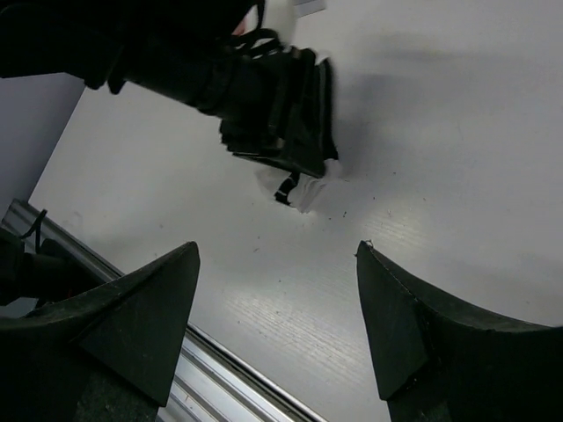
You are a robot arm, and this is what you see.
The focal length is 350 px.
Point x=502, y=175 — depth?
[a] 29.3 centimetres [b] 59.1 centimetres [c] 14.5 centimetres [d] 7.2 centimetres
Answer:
[a]
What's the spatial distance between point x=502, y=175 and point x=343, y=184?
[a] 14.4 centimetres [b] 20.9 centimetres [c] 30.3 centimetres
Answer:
[a]
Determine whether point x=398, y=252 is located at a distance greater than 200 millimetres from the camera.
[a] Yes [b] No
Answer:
[a]
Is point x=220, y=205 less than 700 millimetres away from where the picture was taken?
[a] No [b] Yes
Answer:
[b]
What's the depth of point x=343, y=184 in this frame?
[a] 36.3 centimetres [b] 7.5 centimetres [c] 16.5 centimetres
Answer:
[a]
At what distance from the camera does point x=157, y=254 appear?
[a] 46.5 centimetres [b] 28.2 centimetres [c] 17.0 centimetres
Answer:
[a]
